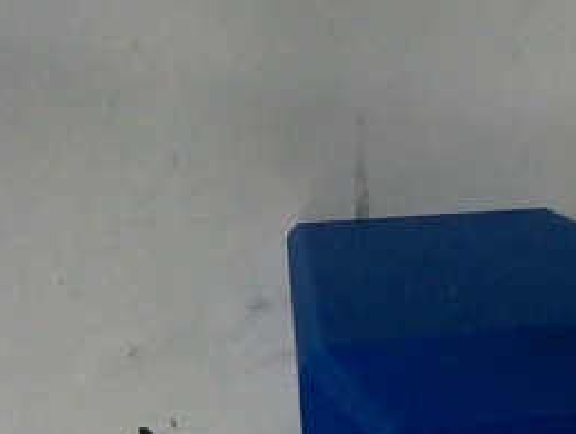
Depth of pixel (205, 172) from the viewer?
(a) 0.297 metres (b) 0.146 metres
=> b
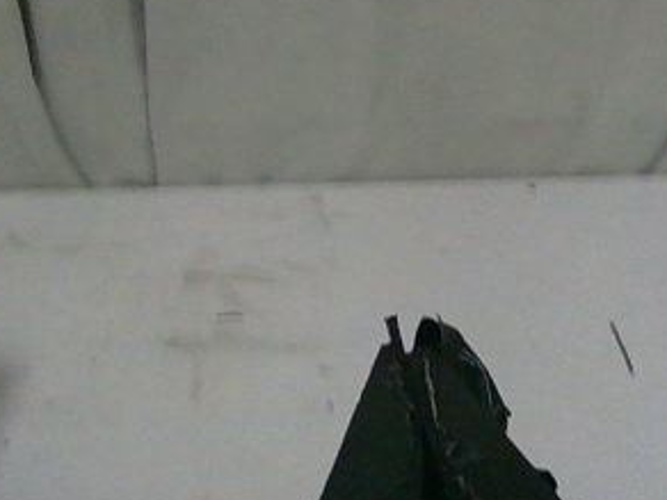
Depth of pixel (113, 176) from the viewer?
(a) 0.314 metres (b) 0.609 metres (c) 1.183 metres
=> b
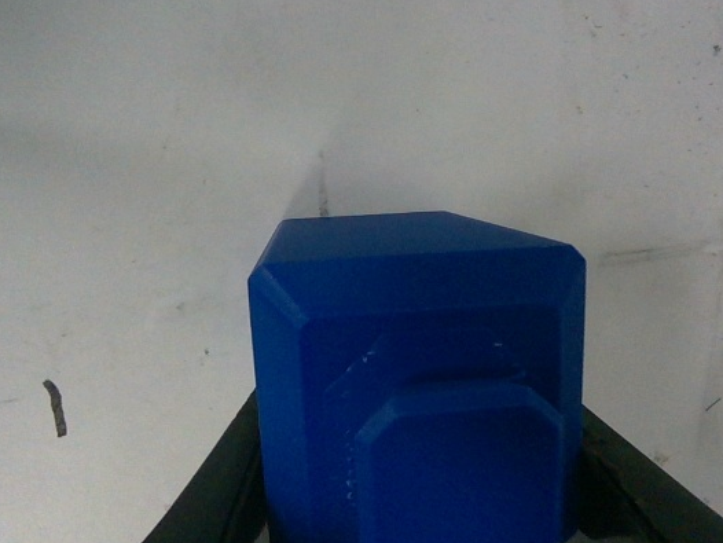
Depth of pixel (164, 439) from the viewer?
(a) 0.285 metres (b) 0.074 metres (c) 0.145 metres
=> c
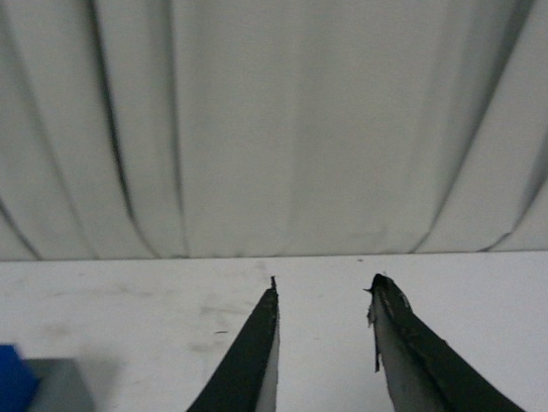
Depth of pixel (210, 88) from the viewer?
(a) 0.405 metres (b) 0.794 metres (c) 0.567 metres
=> a
